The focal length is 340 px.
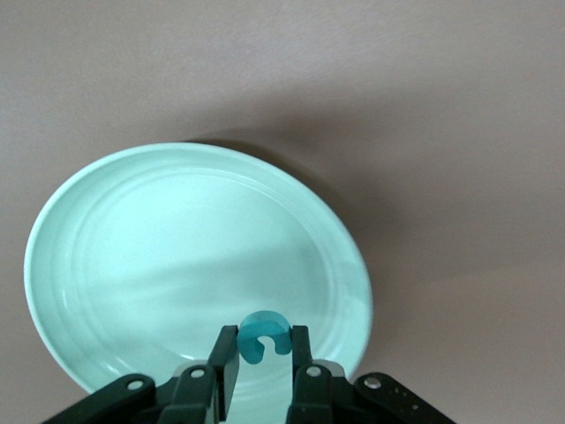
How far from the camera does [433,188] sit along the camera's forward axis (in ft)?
0.63

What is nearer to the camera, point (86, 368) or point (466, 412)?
point (86, 368)

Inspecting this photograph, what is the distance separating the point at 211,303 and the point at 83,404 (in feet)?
0.38

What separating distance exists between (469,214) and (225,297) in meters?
0.15

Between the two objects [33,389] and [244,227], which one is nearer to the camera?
[244,227]

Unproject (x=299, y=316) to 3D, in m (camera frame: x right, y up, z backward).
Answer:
(0.009, -0.063, -0.215)

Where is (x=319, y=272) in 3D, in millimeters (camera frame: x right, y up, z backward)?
(20, -33, -201)

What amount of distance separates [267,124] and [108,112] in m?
0.09

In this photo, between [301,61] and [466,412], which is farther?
[466,412]

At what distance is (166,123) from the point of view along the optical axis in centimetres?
18.3

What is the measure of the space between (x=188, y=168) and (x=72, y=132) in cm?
6.9

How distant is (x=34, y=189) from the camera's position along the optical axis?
0.20m

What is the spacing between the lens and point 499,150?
18.2 centimetres

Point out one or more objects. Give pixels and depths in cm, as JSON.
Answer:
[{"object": "pale green plate", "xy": [177, 247], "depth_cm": 20.3}]

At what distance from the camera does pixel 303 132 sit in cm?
18.2

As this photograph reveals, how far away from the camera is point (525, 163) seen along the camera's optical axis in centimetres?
18.4

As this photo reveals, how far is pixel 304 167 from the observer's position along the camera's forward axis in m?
0.19

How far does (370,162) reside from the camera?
187 millimetres
